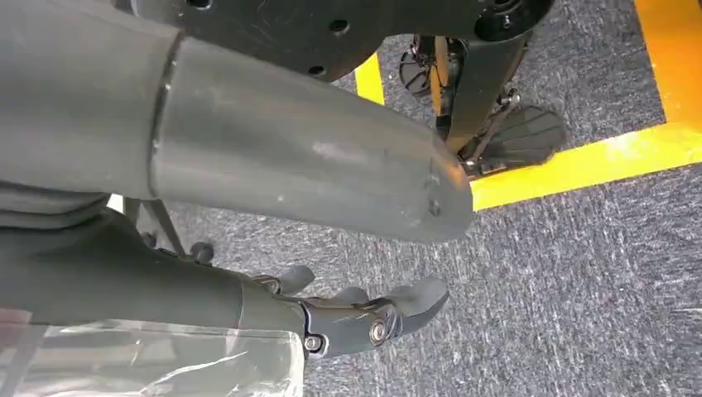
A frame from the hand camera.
> Looking at this photo, what's the depth of the surface at (468, 319)? I need it in centimetres.
Depth: 50.6 cm.
> Range to the surface at (495, 92)? I need it in centimetres.
That's 32.1 cm.
> In this image, which is closer: the surface at (474, 280) or the surface at (242, 264)?
the surface at (474, 280)
> How far off is the surface at (476, 121) from whoever took this picture? I need it in centimetres.
It's 37.6 cm away.
